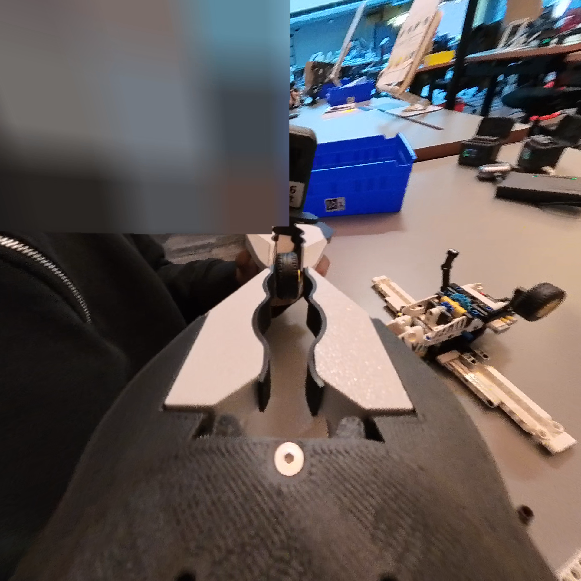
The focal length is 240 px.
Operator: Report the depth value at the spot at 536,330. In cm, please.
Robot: 26.4 cm
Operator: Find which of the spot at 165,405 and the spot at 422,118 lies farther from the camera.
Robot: The spot at 422,118
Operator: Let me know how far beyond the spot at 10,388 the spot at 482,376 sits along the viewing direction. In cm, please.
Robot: 9.3 cm
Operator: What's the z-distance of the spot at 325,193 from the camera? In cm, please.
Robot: 49.7 cm
